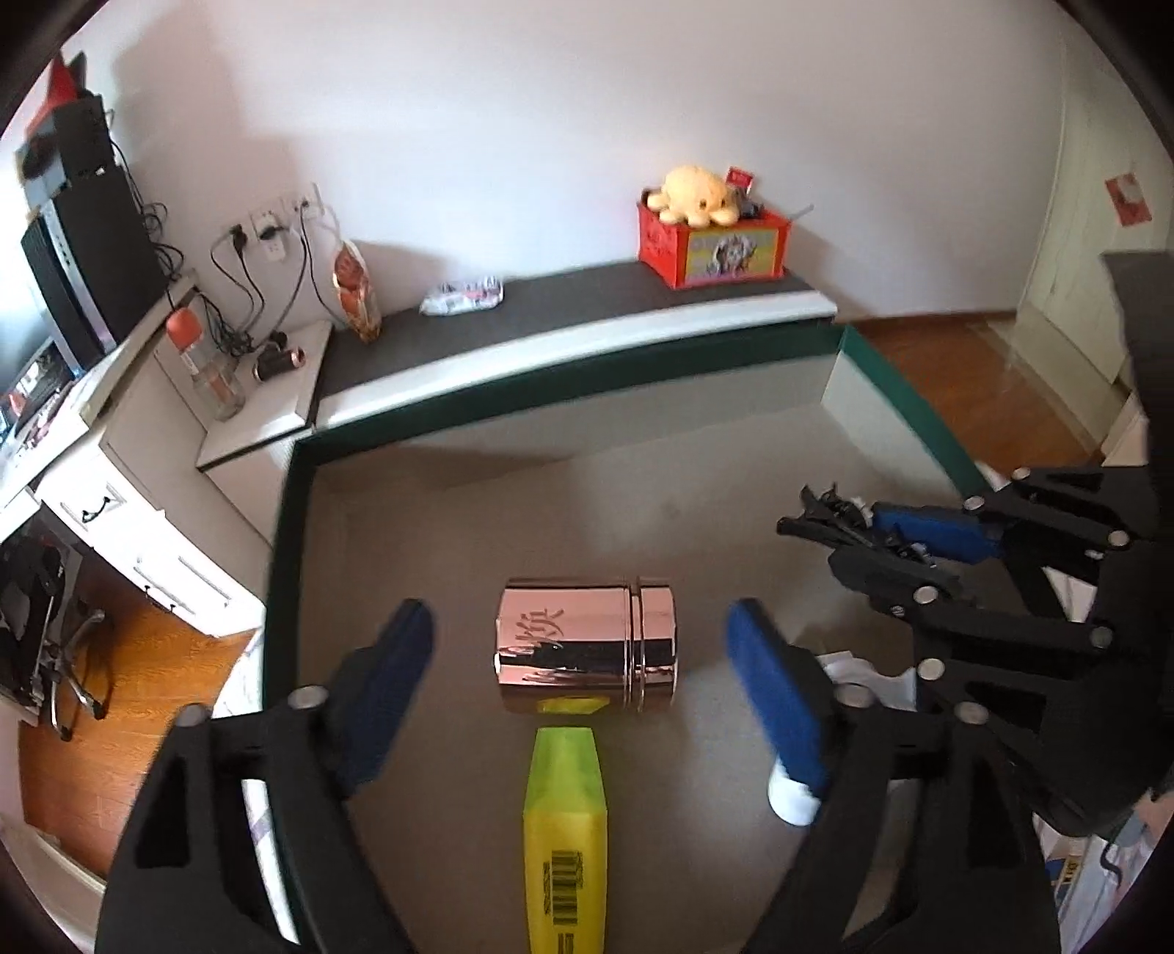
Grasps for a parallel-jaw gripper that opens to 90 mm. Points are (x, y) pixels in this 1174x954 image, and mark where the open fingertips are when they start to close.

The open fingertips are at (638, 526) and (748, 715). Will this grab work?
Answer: No

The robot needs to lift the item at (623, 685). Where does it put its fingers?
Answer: [[571, 784], [583, 552]]

